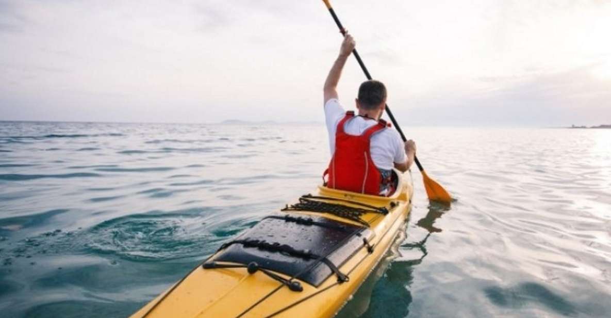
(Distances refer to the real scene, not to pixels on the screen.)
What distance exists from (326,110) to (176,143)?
23803 mm

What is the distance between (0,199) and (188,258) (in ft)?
20.0

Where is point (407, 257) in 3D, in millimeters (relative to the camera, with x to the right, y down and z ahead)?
(1507, 1465, 5207)

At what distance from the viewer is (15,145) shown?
20641 mm

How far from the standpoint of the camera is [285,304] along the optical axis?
247 centimetres

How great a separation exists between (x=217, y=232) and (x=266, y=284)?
371 centimetres

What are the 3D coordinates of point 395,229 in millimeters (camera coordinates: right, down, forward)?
(1197, 946, 4684)

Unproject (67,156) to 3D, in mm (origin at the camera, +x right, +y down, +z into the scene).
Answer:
(-10977, -107, 16172)

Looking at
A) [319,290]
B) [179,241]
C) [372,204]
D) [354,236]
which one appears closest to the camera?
[319,290]

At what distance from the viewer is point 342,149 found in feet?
14.6

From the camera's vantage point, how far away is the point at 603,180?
39.6 ft

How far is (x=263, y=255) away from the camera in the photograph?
300 cm

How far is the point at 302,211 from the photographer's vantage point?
13.9 ft

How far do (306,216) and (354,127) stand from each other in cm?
129

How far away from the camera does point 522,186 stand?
36.9 feet

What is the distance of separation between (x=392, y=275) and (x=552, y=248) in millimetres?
3175

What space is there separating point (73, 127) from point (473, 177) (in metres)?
68.1

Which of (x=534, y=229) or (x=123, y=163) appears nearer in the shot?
(x=534, y=229)

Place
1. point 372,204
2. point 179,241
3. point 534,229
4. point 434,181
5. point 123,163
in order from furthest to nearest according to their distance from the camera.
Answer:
point 123,163
point 434,181
point 534,229
point 179,241
point 372,204

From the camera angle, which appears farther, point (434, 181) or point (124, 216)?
point (434, 181)

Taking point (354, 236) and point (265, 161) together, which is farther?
point (265, 161)

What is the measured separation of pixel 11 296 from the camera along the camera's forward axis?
382 cm

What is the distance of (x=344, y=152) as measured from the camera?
4.46 m
